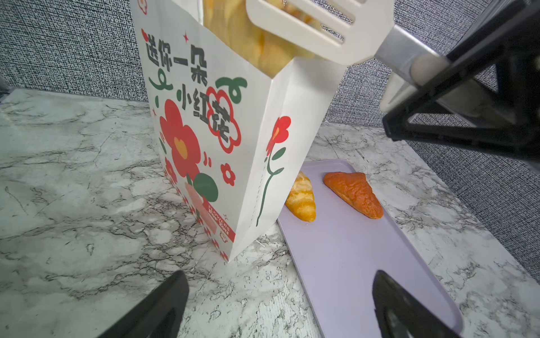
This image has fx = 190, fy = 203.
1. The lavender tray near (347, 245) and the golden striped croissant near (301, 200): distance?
123 millimetres
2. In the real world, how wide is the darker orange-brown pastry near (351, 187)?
65 millimetres
